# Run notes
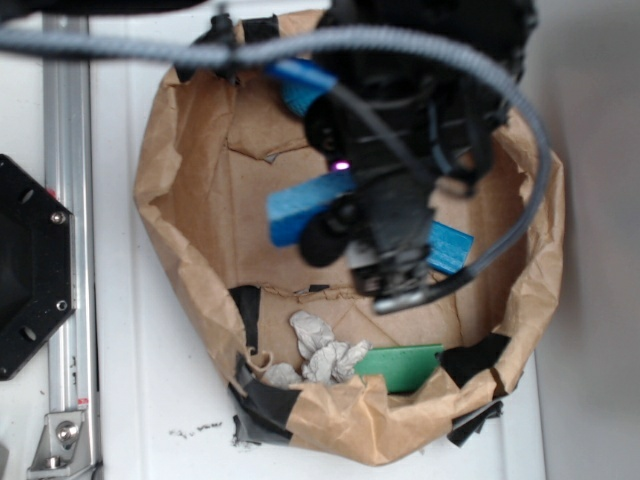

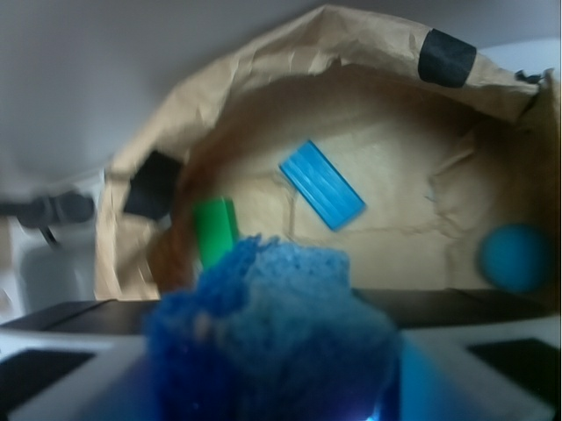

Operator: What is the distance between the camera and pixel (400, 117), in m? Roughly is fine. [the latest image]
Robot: 0.20
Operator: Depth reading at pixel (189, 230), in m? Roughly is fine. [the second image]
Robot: 0.24
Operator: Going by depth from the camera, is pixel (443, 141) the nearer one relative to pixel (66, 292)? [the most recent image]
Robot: Yes.
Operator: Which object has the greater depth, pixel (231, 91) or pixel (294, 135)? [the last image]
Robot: pixel (294, 135)
